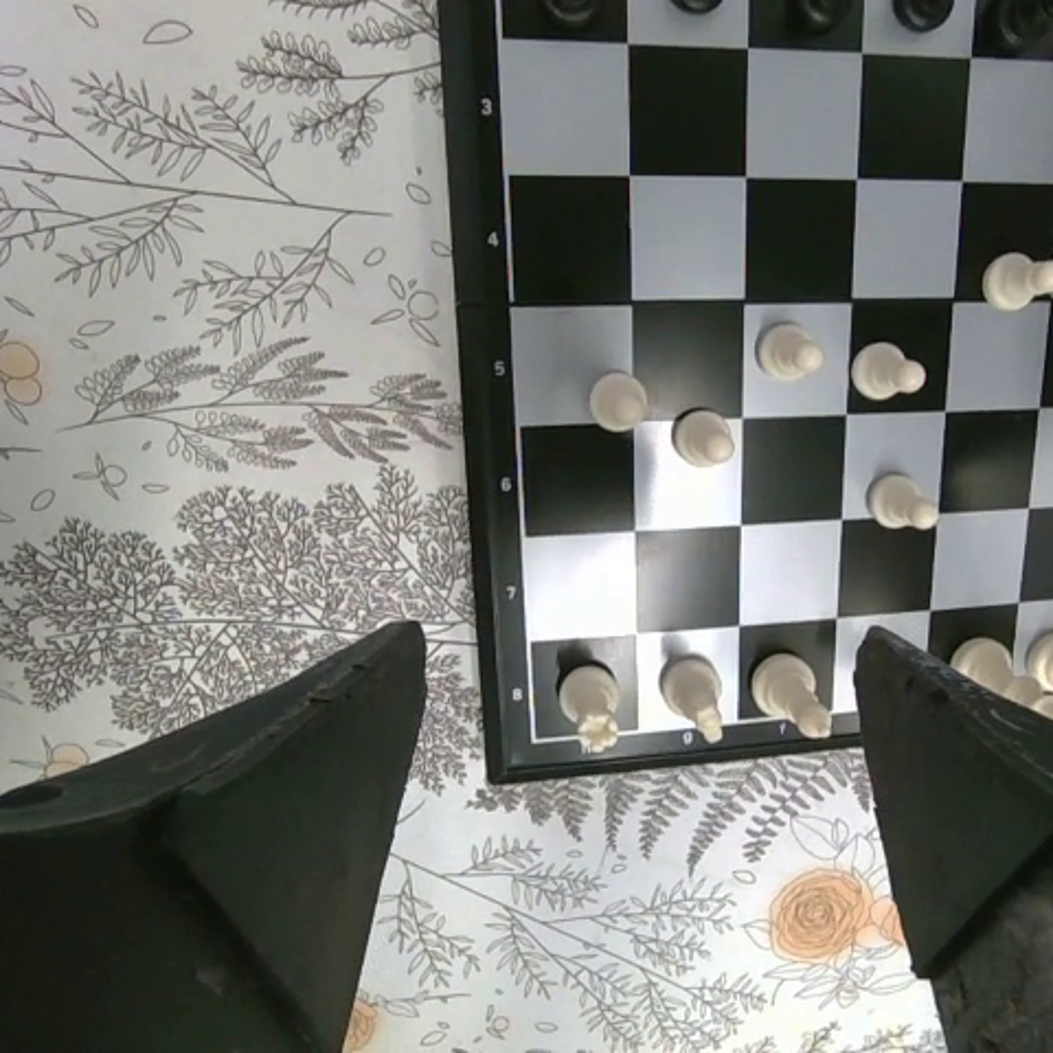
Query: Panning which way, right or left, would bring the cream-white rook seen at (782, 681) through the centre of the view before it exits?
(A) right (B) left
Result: (A)
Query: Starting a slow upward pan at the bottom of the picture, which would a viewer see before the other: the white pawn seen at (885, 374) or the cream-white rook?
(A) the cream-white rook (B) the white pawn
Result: (A)
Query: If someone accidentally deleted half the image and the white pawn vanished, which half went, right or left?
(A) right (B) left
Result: (A)
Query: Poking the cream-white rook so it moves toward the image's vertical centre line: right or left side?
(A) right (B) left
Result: (A)
